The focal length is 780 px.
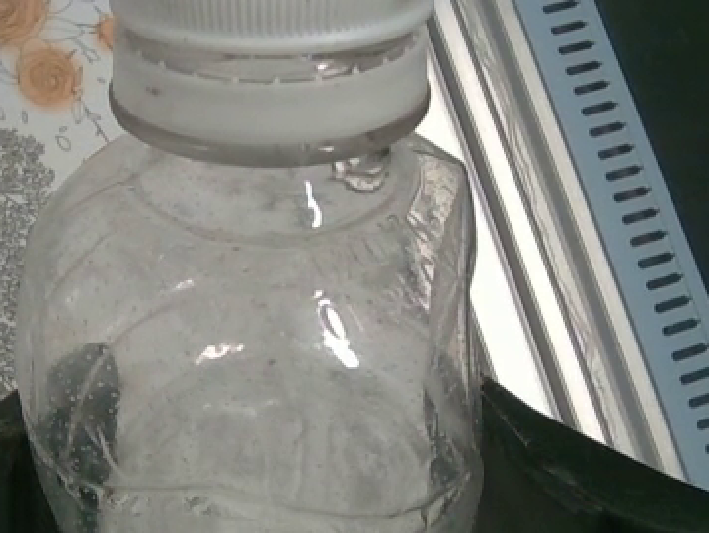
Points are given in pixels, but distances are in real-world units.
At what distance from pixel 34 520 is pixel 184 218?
0.149 ft

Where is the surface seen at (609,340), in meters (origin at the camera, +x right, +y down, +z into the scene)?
(0.116, 0.034, 0.371)

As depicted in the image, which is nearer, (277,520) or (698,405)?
(277,520)

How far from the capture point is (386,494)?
0.084m

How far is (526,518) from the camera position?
94mm

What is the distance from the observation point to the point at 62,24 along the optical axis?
352 millimetres

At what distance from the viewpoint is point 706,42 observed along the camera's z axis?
0.407 m

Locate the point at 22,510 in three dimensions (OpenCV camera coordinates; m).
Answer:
(-0.040, 0.029, 0.088)

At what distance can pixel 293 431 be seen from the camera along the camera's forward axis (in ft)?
0.256

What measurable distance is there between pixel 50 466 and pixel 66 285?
21mm

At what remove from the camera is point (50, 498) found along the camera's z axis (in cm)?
8.9

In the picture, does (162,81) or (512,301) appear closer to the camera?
(162,81)

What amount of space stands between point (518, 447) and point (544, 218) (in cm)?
28.7

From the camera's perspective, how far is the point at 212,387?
7.7cm

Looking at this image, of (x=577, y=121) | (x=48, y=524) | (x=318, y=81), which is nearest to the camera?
(x=318, y=81)

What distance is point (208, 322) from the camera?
0.077m
